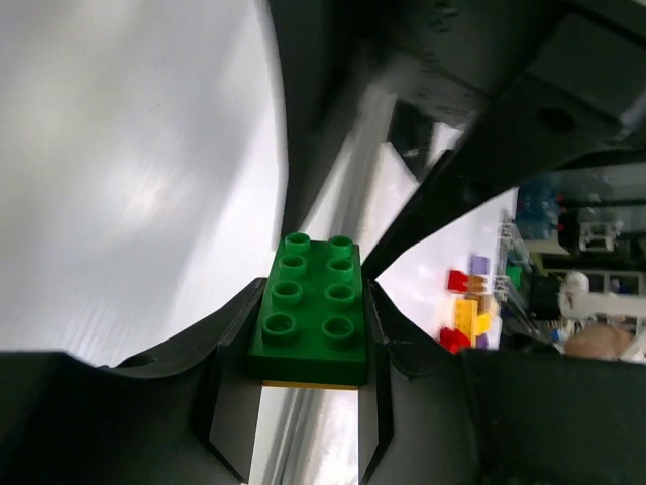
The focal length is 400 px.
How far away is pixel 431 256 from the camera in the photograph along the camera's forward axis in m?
0.564

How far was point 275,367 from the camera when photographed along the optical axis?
0.350ft

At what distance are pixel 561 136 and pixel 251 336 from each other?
0.090 metres

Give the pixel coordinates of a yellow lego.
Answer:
(308,385)

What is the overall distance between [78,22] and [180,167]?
0.089m

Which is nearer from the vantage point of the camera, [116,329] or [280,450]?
[116,329]

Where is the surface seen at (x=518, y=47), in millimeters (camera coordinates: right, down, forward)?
(42, -43, 85)

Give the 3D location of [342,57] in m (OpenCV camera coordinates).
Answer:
(0.005, -0.049, 0.103)

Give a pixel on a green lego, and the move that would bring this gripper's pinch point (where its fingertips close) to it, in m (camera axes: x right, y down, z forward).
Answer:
(309, 298), offset (0.002, 0.000, -0.024)

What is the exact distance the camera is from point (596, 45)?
67mm

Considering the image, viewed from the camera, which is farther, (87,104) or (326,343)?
(87,104)

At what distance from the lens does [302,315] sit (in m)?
0.119

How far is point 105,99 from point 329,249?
160mm

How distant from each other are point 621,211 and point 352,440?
4934 mm

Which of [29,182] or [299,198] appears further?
[29,182]

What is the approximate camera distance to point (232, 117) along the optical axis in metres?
0.284

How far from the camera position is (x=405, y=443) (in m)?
0.056

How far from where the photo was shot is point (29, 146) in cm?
18.7

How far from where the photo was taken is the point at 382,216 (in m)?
0.439
